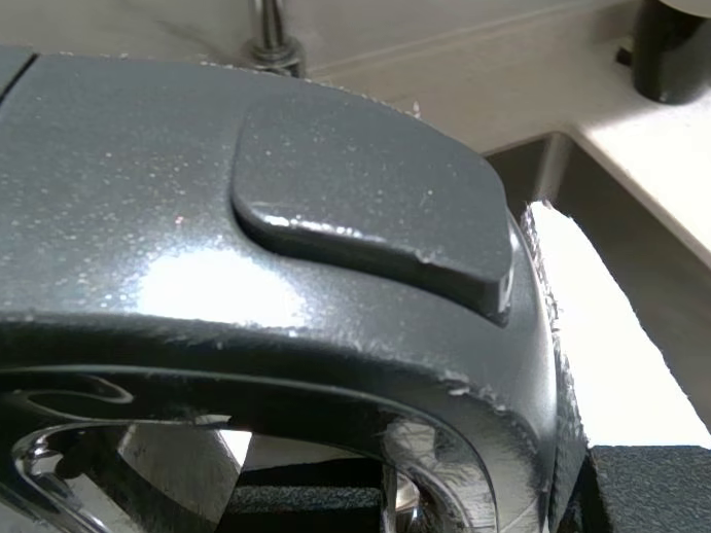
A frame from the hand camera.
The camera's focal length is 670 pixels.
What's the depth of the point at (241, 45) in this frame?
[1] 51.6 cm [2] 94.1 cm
[1] 51.6 cm
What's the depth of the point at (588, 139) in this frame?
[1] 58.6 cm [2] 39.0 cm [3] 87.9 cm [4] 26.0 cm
[1] 58.6 cm
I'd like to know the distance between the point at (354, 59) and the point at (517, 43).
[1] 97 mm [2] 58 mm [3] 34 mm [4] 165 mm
[4] 165 mm
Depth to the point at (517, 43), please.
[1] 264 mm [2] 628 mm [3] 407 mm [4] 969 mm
[2] 628 mm
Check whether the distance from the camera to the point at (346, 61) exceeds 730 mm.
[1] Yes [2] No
[2] No
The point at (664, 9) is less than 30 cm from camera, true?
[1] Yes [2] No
[2] No
